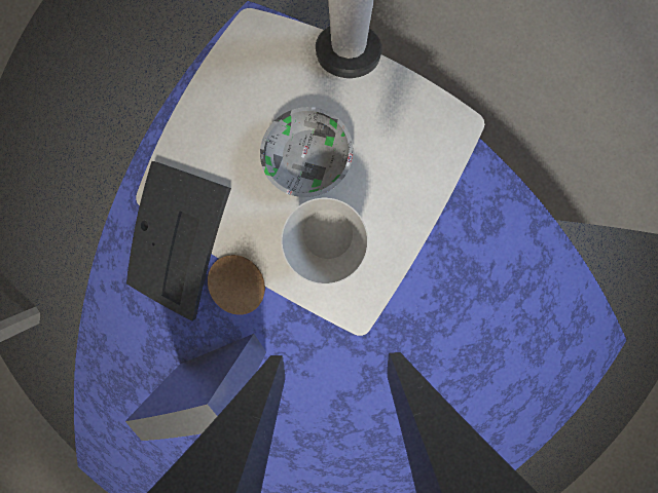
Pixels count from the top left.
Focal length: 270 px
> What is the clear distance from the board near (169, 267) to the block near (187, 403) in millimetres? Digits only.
59
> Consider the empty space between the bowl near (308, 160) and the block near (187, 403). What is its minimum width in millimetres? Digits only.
207
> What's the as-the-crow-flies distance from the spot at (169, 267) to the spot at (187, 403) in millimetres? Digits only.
210
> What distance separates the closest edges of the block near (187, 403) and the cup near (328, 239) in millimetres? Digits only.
138
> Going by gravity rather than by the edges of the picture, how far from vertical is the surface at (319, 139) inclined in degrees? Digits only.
89
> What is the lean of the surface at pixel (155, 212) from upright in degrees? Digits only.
90
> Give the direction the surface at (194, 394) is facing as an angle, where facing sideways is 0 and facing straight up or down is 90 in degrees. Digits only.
0
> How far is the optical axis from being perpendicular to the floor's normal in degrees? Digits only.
81
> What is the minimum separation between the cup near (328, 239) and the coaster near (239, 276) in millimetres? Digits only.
71
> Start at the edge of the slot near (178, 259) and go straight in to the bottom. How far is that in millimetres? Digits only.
8
